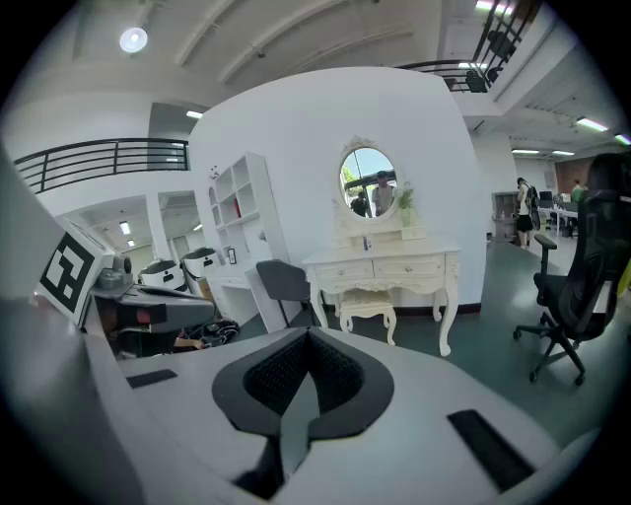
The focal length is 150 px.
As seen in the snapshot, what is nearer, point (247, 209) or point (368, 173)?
point (368, 173)

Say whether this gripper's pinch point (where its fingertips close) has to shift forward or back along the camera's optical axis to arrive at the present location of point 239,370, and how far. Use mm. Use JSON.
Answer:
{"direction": "back", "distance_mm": 51}

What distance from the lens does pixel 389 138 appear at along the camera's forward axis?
890mm

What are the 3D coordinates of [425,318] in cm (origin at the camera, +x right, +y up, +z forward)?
(100.0, -59.2, 109.9)

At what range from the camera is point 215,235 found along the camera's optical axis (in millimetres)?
2235

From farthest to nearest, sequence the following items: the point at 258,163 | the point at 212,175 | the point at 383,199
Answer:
the point at 212,175, the point at 258,163, the point at 383,199

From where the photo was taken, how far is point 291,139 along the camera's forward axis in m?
1.24

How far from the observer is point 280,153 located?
4.396 ft

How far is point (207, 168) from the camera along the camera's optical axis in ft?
6.36

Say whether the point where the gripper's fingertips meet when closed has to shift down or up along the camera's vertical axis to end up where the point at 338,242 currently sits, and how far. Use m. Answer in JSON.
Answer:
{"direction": "up", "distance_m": 0.138}

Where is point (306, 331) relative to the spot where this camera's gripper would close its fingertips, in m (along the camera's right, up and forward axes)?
(0.001, -0.005, -0.006)

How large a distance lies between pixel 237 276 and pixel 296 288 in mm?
571

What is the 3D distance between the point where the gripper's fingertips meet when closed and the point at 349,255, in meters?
0.86

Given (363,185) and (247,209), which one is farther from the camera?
(247,209)

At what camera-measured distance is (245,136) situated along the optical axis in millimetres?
1463

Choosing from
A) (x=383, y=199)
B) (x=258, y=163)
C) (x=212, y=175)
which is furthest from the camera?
(x=212, y=175)

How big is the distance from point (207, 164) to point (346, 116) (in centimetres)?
226.6

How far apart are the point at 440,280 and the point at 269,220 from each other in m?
1.48

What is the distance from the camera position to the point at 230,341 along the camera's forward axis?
135.5 centimetres

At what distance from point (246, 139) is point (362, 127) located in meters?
1.37

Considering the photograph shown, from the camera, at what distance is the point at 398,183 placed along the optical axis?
3.159 ft

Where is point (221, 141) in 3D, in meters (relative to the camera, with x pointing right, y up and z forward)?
(-1.371, 1.632, 1.667)

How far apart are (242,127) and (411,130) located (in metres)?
1.89

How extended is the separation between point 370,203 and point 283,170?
92.4 cm

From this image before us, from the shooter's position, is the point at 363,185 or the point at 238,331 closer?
the point at 363,185

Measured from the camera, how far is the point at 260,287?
4.193 feet

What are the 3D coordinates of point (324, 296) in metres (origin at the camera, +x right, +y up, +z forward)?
(0.110, -0.481, 1.592)
